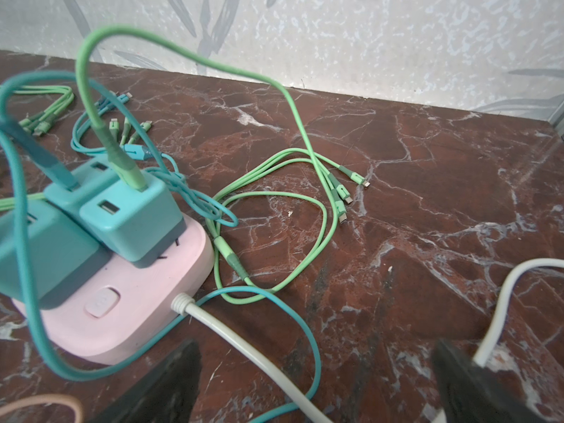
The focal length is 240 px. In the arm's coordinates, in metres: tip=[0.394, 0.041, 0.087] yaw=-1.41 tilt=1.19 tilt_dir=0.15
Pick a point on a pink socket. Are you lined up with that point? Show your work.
Pink socket: pixel (130, 311)
Going straight down, the gripper lands at: (306, 382)
Error right in the image ~ -0.107 m
Error up in the image ~ 0.031 m
Image right, in the arm's axes = (cos(yaw), sin(yaw)) = (cos(-1.41), sin(-1.41)) = (0.160, -0.987)
Image up, in the arm's axes = (-sin(yaw), cos(yaw)) = (0.987, 0.160)
Move = error right * image right + error up * image up = -0.107 * (0.160, -0.987) + 0.031 * (0.987, 0.160) = (0.013, 0.111) m
Target = tip + move = (0.394, 0.041) + (0.013, 0.111) = (0.407, 0.152) m
Distance to move = sqrt(0.013**2 + 0.111**2) = 0.112 m
Lined up (within 0.02 m)? 0.112 >= 0.02, so no
